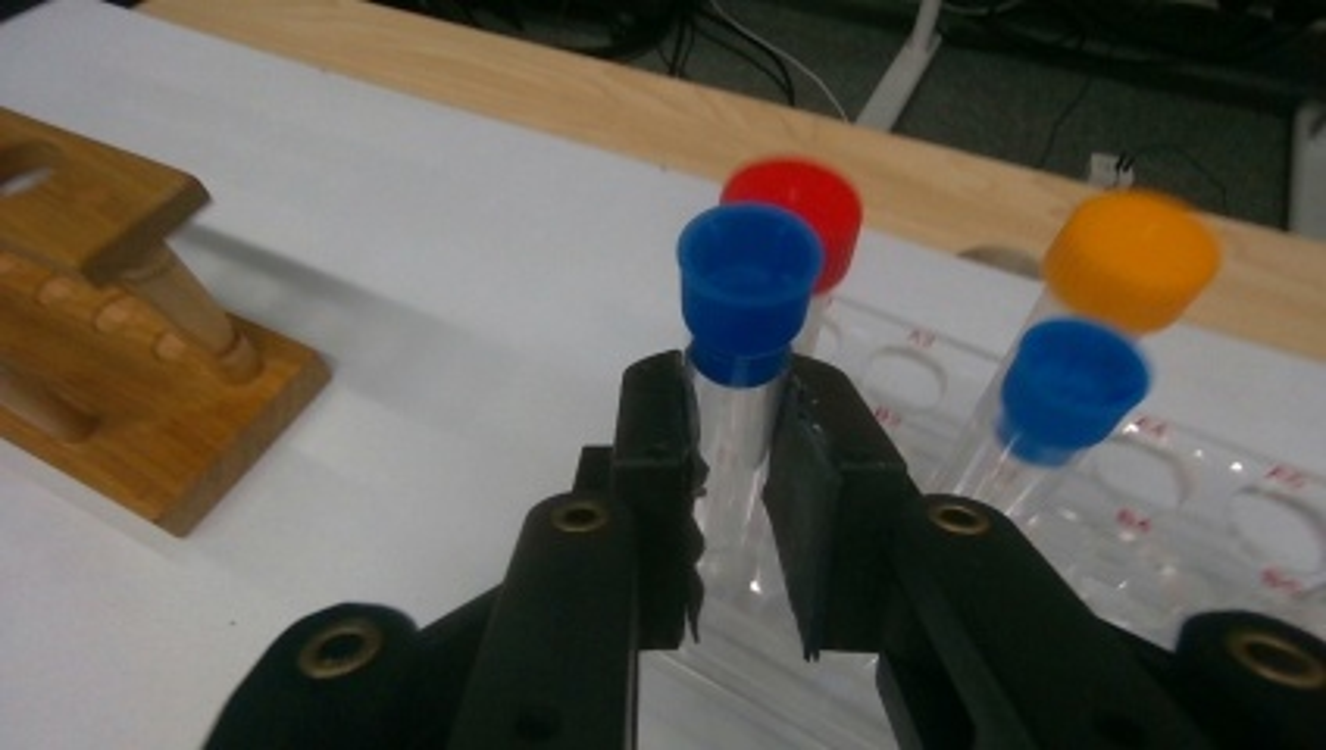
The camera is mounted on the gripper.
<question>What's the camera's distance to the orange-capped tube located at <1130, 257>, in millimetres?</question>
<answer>Roughly 97 millimetres from the viewpoint.</answer>
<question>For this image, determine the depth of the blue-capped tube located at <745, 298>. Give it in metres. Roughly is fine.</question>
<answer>That's 0.07 metres.</answer>
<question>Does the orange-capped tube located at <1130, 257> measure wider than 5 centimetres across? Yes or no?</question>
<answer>No</answer>
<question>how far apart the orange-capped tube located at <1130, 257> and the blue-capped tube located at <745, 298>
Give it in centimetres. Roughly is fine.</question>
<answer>Somewhere around 7 centimetres.</answer>
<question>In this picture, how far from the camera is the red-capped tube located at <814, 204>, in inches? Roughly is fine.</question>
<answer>It's about 4 inches away.</answer>
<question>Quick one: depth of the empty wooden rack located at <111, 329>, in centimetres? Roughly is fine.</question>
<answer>Maybe 23 centimetres.</answer>
